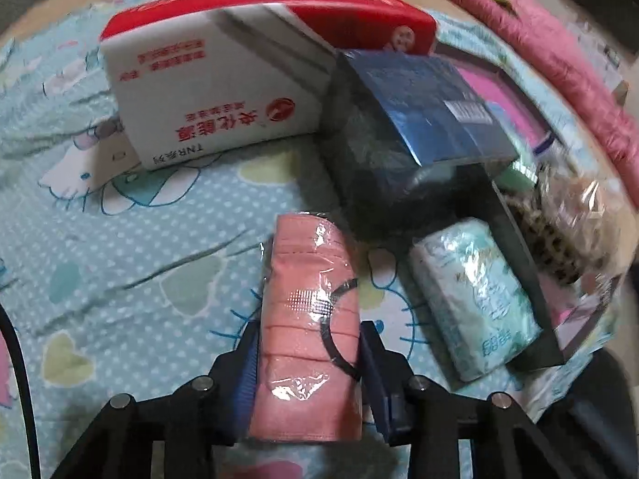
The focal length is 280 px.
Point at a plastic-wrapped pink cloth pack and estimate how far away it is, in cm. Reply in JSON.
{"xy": [308, 392], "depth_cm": 9.1}
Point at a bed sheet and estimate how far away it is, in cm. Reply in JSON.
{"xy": [123, 274], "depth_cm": 10.9}
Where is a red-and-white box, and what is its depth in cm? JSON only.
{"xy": [216, 69], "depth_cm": 9.9}
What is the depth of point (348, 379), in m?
0.097
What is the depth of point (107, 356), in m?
0.095
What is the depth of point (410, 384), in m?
0.076
